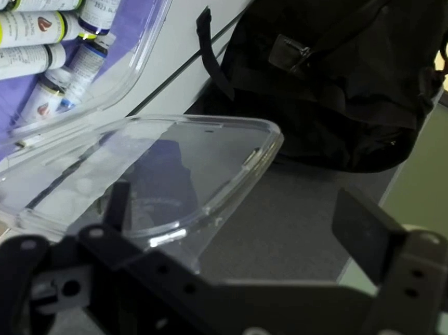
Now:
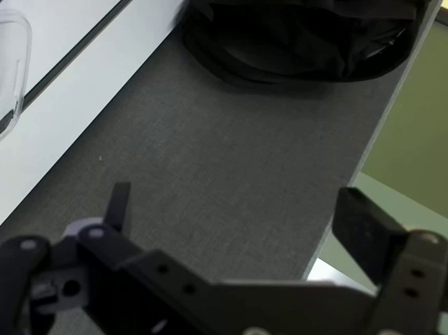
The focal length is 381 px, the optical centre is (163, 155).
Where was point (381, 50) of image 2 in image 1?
[383, 147]
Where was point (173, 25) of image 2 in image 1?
[197, 97]
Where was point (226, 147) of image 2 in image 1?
[235, 217]
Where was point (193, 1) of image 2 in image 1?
[215, 80]
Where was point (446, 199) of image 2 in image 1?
hidden
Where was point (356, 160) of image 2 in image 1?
hidden
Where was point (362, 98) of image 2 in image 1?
[362, 184]
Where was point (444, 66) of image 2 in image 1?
[435, 139]
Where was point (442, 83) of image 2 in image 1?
[432, 155]
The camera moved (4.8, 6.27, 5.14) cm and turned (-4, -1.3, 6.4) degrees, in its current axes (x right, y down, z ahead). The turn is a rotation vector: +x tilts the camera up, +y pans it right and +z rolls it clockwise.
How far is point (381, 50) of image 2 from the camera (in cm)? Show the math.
In image 1: (383, 147)
Lens distortion: small
Without the rotation = (383, 147) rotated by (4, 1.3, -6.4) degrees = (392, 95)
Disparity in y = 95 - 50 = 45 px
Pixels from centre = 95 - 155 = -60 px
Depth = (focal length * move down - pixels from centre * move ahead) / disparity = (381 * 6.27 - (-60) * 5.14) / 45 = (2388.87 - (-308.4)) / 45 = 2697.27 / 45 = 59.9 cm
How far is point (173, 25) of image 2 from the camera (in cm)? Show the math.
In image 1: (197, 97)
Lens distortion: small
Without the rotation = (197, 97) rotated by (4, 1.3, -6.4) degrees = (198, 65)
Disparity in y = 65 - 25 = 40 px
Pixels from centre = 65 - 155 = -90 px
Depth = (focal length * move down - pixels from centre * move ahead) / disparity = (381 * 6.27 - (-90) * 5.14) / 40 = (2388.87 - (-462.6)) / 40 = 2851.47 / 40 = 71.3 cm
